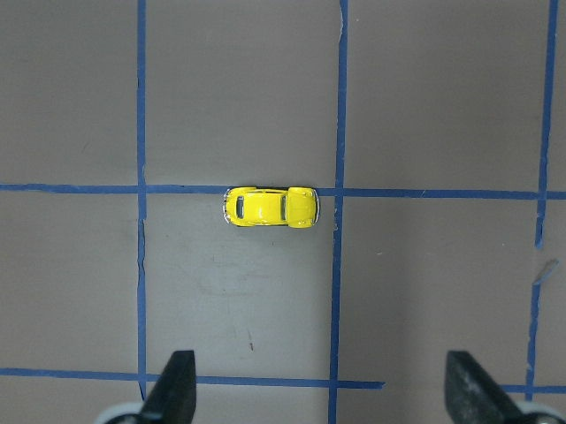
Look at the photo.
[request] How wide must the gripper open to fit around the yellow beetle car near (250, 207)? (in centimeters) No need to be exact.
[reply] 4 cm.
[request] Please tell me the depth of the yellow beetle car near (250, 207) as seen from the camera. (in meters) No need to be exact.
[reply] 0.46 m.
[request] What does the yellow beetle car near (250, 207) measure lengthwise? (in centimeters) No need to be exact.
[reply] 11 cm.
